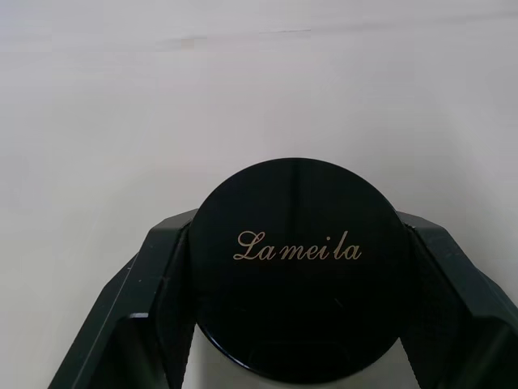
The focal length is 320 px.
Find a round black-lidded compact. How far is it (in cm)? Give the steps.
Pixel: (301, 265)
Endpoints: (193, 282), (409, 258)
Size in the image = √((409 - 193)² + (282 - 258)²) = 217 px
True size ≈ 4.8 cm
Depth = focal length · true size / size in the image = 320 · 4.8 / 217 = 7.1 cm
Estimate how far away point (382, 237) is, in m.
0.071
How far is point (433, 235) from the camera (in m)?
0.071
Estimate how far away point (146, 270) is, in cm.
6.3
